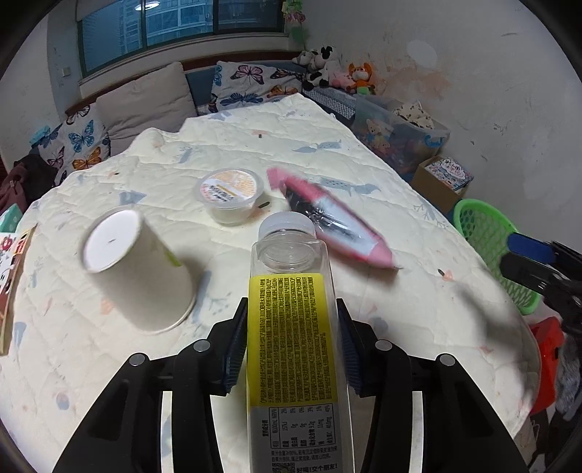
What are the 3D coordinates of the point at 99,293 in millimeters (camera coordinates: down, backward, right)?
(46, -162, -191)

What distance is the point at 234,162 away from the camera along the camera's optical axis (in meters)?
0.295

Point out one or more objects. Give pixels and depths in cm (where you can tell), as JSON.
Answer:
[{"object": "pink snack bag", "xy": [335, 222], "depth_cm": 15.1}, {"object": "red stool", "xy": [549, 349]}, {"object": "sealed pudding cup", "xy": [231, 193], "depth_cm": 21.0}, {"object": "clear plastic bottle", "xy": [289, 364]}, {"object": "upside-down paper cup", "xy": [135, 269], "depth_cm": 10.4}, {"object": "cream quilt", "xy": [364, 302], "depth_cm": 17.7}]

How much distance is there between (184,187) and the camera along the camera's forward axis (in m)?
0.259

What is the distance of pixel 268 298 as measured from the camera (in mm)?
100

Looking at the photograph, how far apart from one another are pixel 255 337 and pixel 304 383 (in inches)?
1.12

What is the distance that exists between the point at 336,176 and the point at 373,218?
8.3cm

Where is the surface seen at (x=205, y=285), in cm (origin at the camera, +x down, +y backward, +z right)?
(3.2, -17.9, -7.1)

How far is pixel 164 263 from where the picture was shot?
13.0cm

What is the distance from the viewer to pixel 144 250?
0.109 meters

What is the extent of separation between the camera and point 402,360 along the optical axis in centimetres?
6.7

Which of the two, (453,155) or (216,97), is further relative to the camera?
(216,97)

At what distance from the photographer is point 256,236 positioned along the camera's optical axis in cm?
21.4

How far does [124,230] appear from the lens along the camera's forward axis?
0.106 metres

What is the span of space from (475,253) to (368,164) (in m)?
0.204

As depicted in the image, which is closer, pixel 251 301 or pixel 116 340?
pixel 251 301

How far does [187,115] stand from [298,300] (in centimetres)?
141.0
